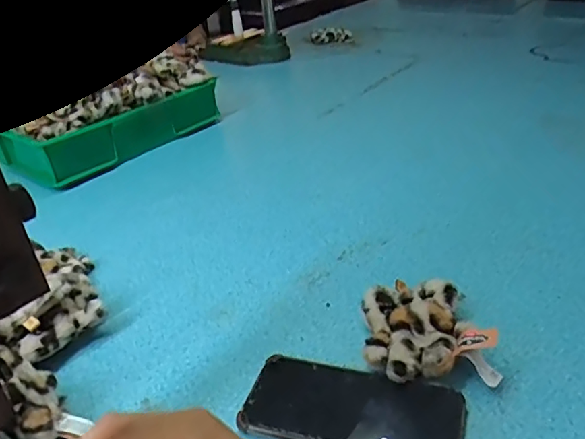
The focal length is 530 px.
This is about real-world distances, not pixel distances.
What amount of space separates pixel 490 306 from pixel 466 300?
23mm

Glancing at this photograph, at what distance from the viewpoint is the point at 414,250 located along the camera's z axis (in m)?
0.607

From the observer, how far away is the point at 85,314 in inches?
20.33

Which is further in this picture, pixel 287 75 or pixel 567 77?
pixel 287 75

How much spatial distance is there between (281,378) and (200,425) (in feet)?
0.629

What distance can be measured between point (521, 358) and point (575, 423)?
6.9 centimetres

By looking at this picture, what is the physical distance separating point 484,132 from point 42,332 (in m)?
0.855

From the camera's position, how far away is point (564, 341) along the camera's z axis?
46.3cm

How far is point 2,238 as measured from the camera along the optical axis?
0.181 meters

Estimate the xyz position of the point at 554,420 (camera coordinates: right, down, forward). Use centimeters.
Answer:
(19.7, 15.1, 40.1)

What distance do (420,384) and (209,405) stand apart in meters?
0.176

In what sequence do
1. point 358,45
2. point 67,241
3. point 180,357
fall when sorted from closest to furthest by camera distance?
point 180,357 → point 67,241 → point 358,45

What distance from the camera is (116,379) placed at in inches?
19.06

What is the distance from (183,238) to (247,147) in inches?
12.32

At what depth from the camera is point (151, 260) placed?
2.111 ft

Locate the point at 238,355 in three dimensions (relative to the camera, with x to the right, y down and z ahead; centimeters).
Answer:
(-5.0, 12.6, 49.3)

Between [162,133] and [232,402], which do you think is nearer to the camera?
[232,402]

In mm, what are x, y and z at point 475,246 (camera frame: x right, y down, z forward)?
(206, 31, 599)

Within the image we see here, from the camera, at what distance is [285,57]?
1.413 meters

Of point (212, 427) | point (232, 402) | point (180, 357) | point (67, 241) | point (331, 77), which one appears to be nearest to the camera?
point (212, 427)

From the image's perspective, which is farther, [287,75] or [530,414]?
[287,75]

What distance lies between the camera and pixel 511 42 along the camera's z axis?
4.212 ft

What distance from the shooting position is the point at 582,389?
42.0cm
